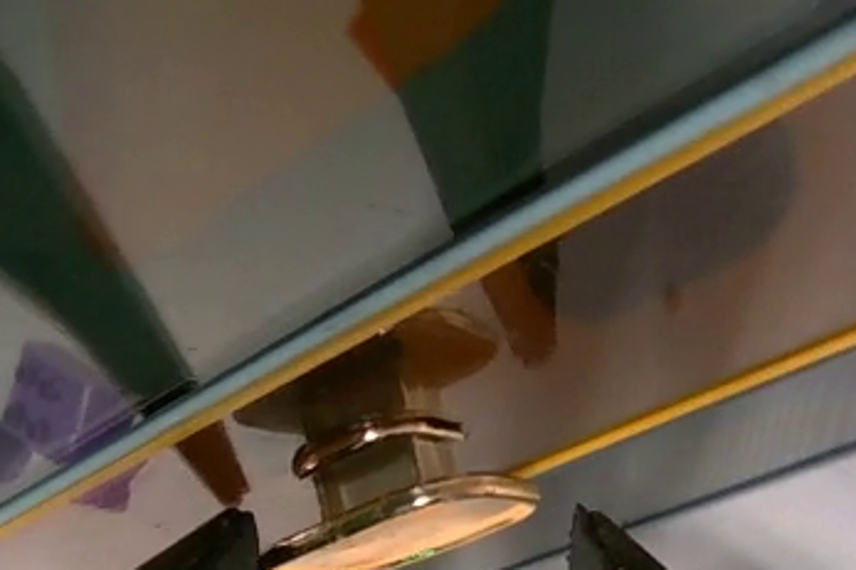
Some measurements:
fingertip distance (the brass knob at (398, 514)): 2.7 centimetres
